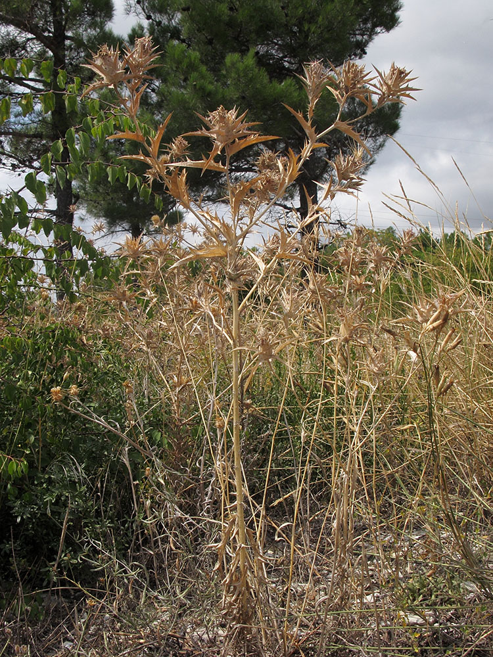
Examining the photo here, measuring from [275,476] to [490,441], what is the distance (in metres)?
0.71

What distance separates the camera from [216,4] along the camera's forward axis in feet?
30.8

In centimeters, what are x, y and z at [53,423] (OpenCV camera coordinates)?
(-65, 32, 180)

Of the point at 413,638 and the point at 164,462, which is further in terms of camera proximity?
the point at 164,462

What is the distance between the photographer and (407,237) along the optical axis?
1.72 m

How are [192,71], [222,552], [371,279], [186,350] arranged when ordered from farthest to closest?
1. [192,71]
2. [371,279]
3. [186,350]
4. [222,552]

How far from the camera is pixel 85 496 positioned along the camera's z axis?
163 centimetres

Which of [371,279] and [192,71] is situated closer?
[371,279]

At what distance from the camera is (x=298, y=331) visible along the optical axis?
1.81m

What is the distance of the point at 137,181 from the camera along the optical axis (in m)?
2.22

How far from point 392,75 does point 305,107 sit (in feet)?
26.1

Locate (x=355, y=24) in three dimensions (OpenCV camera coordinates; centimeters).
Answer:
(190, -531, 928)

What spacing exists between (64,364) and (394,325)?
126 centimetres

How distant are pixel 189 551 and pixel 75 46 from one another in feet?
34.4

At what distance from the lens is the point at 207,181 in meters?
9.72

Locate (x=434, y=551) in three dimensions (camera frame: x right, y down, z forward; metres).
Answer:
(0.42, 0.50, 1.19)

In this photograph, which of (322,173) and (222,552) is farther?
(322,173)

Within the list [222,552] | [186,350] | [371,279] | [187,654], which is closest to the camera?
[222,552]

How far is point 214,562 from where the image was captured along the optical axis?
4.76 ft

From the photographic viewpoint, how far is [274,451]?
1857 mm

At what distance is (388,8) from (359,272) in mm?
10644

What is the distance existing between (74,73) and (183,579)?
10.6 meters

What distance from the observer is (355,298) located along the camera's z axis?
1.33 m
